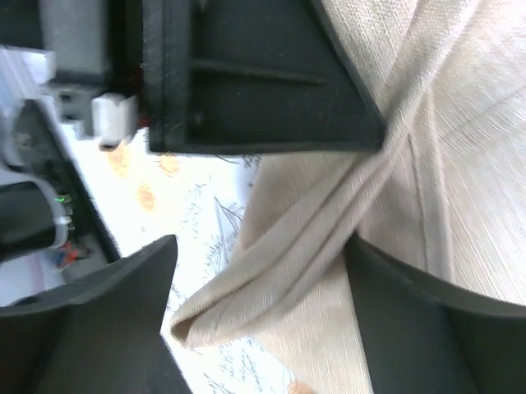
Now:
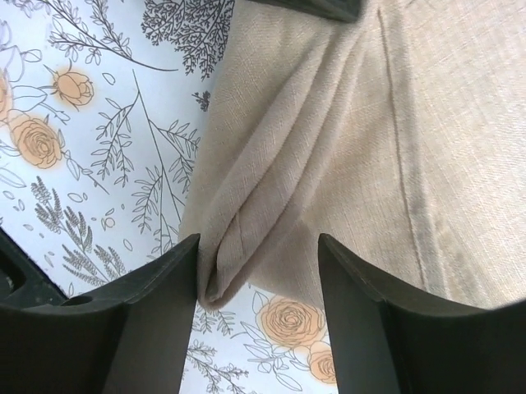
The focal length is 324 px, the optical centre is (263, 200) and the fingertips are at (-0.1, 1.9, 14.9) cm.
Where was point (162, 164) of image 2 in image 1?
[222, 235]
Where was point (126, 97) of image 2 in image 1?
[203, 178]
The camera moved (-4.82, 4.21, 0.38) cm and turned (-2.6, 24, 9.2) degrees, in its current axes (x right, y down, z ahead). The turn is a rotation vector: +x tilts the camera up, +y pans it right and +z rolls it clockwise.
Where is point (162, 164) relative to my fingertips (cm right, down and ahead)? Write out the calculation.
Match in image 1: (222, 235)
Lens distortion: small
With the camera's turn undone = (222, 235) rotated by (2.6, -24, -9.2) degrees = (74, 243)
Disparity in x = 74 - 162 = -88 px
Pixels from centre = 74 - 263 = -189 px
Depth = (focal length * move right - pixels from centre * move ahead) / disparity = (324 * (-4.82) - (-189) * 0.38) / (-88) = (-1561.68 - (-71.82)) / (-88) = -1489.86 / (-88) = 16.9 cm
Right of the camera = (x - centre x) * depth / focal length = (162 - 263) * 16.9 / 324 = -5.3 cm
Down from the camera = (y - centre y) * depth / focal length = (164 - 200) * 16.9 / 324 = -1.9 cm
Offset = (right, down, depth) - fingertips = (-5.3, -1.9, 16.9) - (-0.1, 1.9, 14.9) = (-5.2, -3.8, 2.0) cm
Between the fingers? no
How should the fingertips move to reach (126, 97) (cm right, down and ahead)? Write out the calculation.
Match in image 1: (203, 178)
Lens distortion: small
With the camera's turn undone = (203, 178) rotated by (2.6, -24, -9.2) degrees = (35, 182)
Disparity in x = 35 - 126 = -91 px
Pixels from centre = 35 - 263 = -228 px
Depth = (focal length * move right - pixels from centre * move ahead) / disparity = (324 * (-4.82) - (-228) * 0.38) / (-91) = (-1561.68 - (-86.64)) / (-91) = -1475.04 / (-91) = 16.2 cm
Right of the camera = (x - centre x) * depth / focal length = (126 - 263) * 16.2 / 324 = -6.9 cm
Down from the camera = (y - centre y) * depth / focal length = (97 - 200) * 16.2 / 324 = -5.1 cm
Offset = (right, down, depth) - fingertips = (-6.9, -5.1, 16.2) - (-0.1, 1.9, 14.9) = (-6.8, -7.0, 1.3) cm
Between the fingers? no
